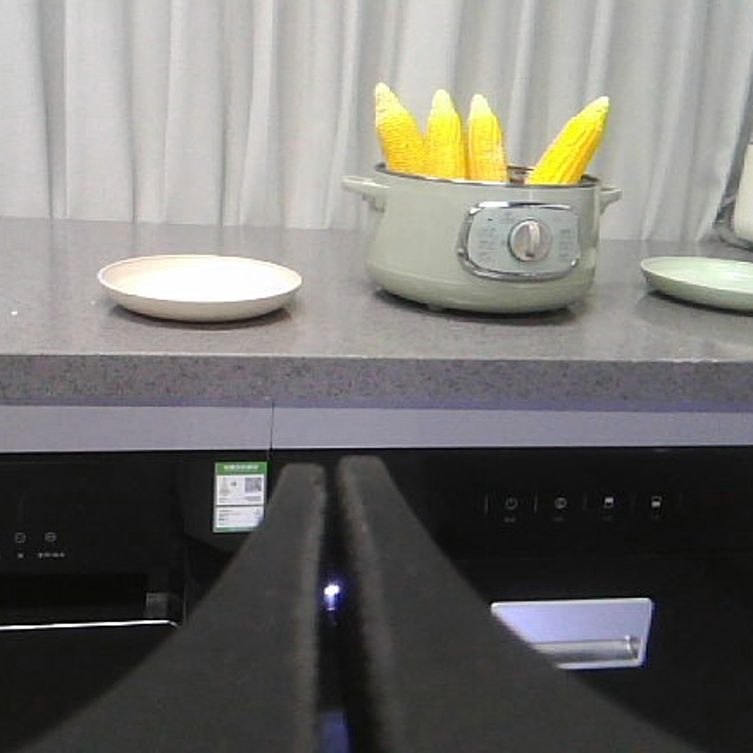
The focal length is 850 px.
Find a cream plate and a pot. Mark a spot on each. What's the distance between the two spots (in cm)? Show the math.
Cream plate: pixel (235, 297), depth ≈ 81.7 cm
Pot: pixel (454, 243), depth ≈ 80.4 cm
Difference across the image ≈ 21.4 cm
Depth difference = 81.7 - 80.4 = 1.3 cm
Straight-line distance = sqrt(difference across the image^2 + depth difference^2) = sqrt(21.4^2 + 1.3^2) = 21.4 cm
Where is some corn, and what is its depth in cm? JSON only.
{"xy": [564, 159], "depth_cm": 89.5}
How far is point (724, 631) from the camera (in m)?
0.845
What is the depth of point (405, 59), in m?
1.260
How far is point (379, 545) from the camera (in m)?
0.093
